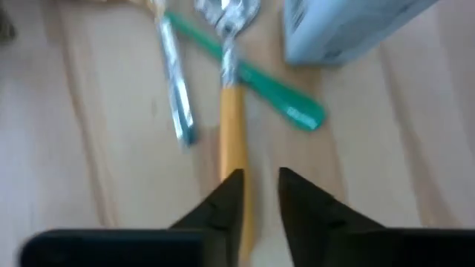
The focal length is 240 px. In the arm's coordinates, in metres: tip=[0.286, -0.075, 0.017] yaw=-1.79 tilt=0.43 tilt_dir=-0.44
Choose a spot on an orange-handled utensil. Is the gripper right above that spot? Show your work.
Orange-handled utensil: pixel (231, 127)
Spot straight below the gripper: (251, 172)
Offset right in the picture ≈ -0.012 m
Offset up in the picture ≈ 0.026 m
Picture right, in the arm's axes = (cos(yaw), sin(yaw)) = (cos(-1.79), sin(-1.79)) = (-0.217, -0.976)
Picture up, in the arm's axes = (-sin(yaw), cos(yaw)) = (0.976, -0.217)
Move = offset right · picture right + offset up · picture up = -0.012 · (-0.217, -0.976) + 0.026 · (0.976, -0.217) = (0.028, 0.006) m
Target = tip + move = (0.286, -0.075) + (0.028, 0.006) = (0.314, -0.069) m
Distance to move = √(0.028² + 0.006²) = 0.029 m
Lined up (within 0.02 m)? 0.029 ≥ 0.02, so no
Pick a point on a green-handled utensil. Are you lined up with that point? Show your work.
Green-handled utensil: pixel (286, 107)
Spot straight below the gripper: (251, 172)
Offset right in the picture ≈ 0.020 m
Offset up in the picture ≈ 0.037 m
Picture right, in the arm's axes = (cos(yaw), sin(yaw)) = (cos(-1.79), sin(-1.79)) = (-0.217, -0.976)
Picture up, in the arm's axes = (-sin(yaw), cos(yaw)) = (0.976, -0.217)
Move = offset right · picture right + offset up · picture up = 0.020 · (-0.217, -0.976) + 0.037 · (0.976, -0.217) = (0.032, -0.028) m
Target = tip + move = (0.286, -0.075) + (0.032, -0.028) = (0.318, -0.103) m
Distance to move = √(0.032² + (-0.028)²) = 0.043 m
Lined up (within 0.02 m)? 0.043 ≥ 0.02, so no
